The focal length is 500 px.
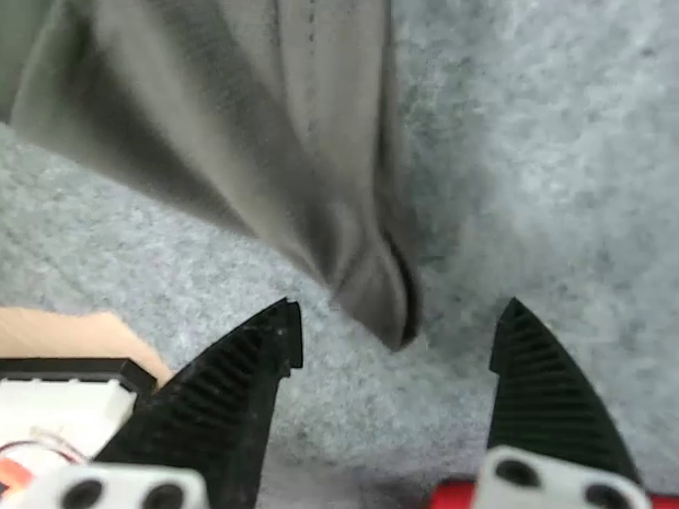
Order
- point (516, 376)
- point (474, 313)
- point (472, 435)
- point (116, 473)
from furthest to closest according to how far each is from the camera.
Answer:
point (472, 435)
point (474, 313)
point (516, 376)
point (116, 473)

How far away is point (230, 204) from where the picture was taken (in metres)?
0.116

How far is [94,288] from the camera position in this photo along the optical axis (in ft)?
0.461

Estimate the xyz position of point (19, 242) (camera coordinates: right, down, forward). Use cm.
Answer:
(-8.7, -0.3, 13.5)

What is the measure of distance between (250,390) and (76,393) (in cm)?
9.1

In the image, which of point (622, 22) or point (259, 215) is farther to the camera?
point (259, 215)

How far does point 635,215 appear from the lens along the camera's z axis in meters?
0.105

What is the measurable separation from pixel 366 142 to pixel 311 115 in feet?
0.041

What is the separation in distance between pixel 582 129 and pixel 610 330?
5.4 cm

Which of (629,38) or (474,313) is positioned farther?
(474,313)

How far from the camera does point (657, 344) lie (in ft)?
0.405

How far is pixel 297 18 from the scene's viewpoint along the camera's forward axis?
92 millimetres

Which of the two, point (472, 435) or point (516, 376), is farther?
point (472, 435)

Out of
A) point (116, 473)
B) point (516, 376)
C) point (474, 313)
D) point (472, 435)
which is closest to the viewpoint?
point (116, 473)

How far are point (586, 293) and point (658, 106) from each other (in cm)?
4.5

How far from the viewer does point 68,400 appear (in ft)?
0.518

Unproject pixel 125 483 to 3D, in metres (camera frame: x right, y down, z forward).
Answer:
(-0.031, 0.034, 0.073)

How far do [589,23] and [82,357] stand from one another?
6.59 inches

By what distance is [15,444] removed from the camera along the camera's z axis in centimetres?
16.4

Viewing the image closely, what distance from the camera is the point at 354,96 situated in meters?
0.098

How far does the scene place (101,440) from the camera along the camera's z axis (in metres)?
0.158

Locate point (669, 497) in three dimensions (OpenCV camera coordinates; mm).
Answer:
(104, 77, 158)

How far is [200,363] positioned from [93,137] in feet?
0.182
